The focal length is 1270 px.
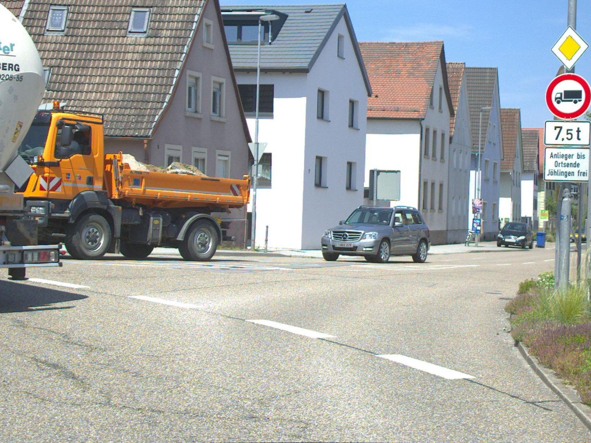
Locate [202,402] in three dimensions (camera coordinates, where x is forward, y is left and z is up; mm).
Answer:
(9103, 665, -1297)

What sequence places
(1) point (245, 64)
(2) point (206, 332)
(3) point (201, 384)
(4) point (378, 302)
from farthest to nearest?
1. (1) point (245, 64)
2. (4) point (378, 302)
3. (2) point (206, 332)
4. (3) point (201, 384)

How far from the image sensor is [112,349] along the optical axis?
38.8ft

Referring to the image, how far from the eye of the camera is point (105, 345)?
12112mm

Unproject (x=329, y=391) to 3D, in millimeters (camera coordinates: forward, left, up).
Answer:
(9711, -263, -1294)

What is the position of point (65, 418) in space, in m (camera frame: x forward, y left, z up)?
(8.52, 1.55, -1.31)

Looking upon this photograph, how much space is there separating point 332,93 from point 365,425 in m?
43.8

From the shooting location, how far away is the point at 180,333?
13202 mm

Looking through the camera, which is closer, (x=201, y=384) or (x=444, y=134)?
(x=201, y=384)

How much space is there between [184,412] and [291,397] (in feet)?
3.42

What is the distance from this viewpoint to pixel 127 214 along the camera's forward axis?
2623cm

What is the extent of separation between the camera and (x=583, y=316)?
14.5 meters

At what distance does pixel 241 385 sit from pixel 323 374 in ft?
2.86

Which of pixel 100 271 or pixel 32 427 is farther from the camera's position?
pixel 100 271

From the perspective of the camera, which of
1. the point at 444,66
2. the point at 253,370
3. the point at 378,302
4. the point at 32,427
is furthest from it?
the point at 444,66

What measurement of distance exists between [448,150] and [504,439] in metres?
64.0

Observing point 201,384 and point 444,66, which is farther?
point 444,66

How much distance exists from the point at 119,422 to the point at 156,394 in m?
1.05

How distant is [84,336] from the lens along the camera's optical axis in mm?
12805

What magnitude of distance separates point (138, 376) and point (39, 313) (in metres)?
4.72

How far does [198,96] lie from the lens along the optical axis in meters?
39.7

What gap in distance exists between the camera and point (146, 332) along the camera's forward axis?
13.2 meters

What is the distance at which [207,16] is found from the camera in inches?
1588
